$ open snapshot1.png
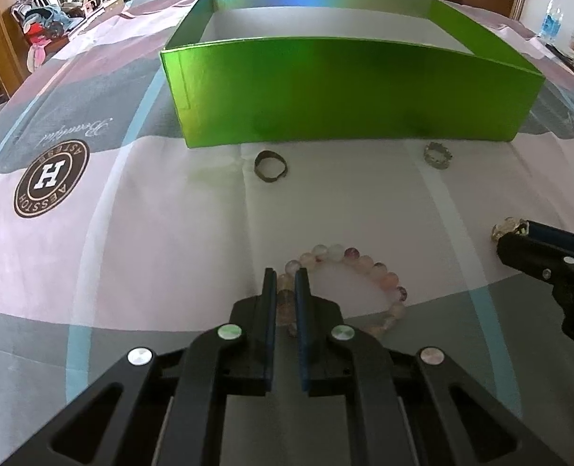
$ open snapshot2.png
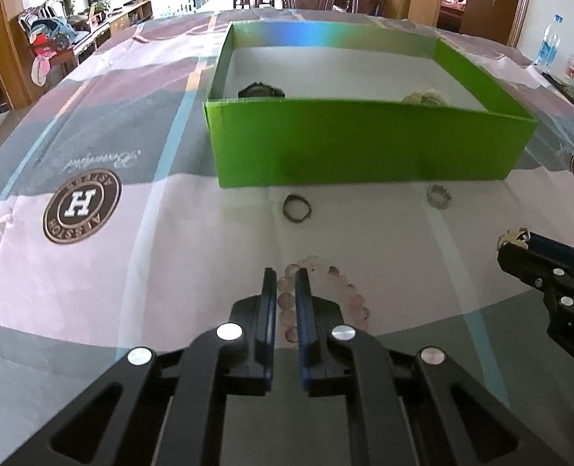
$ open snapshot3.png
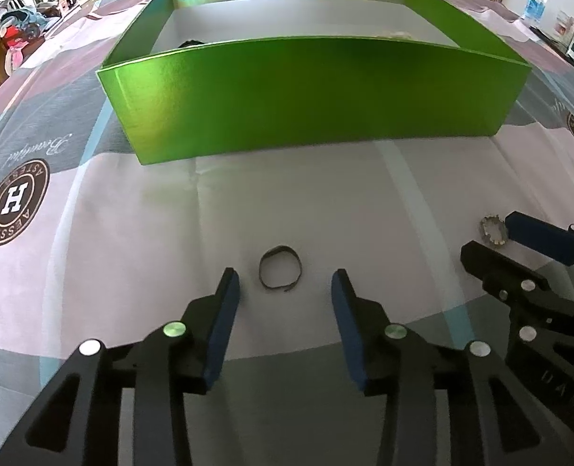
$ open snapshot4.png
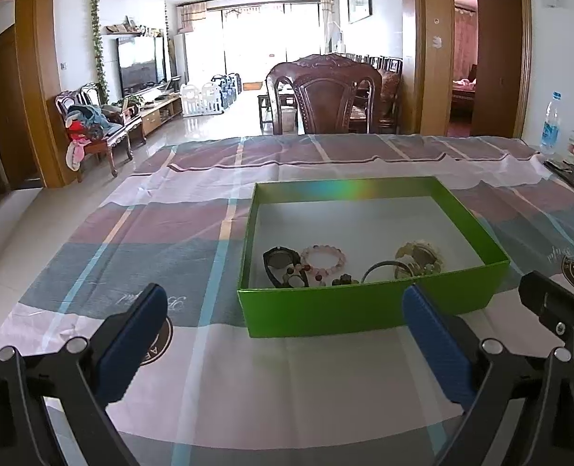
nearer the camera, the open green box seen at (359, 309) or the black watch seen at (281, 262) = The open green box.
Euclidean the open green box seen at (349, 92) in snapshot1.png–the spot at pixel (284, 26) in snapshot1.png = 7.8 in.
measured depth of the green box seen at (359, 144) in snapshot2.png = 7.2 in.
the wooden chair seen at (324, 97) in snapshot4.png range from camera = 39.9 in.
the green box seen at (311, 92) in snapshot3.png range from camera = 5.4 in.
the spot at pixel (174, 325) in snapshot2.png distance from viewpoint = 5.9 in.
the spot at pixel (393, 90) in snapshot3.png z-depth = 5.6 in.
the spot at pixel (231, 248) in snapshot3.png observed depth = 5.5 in.
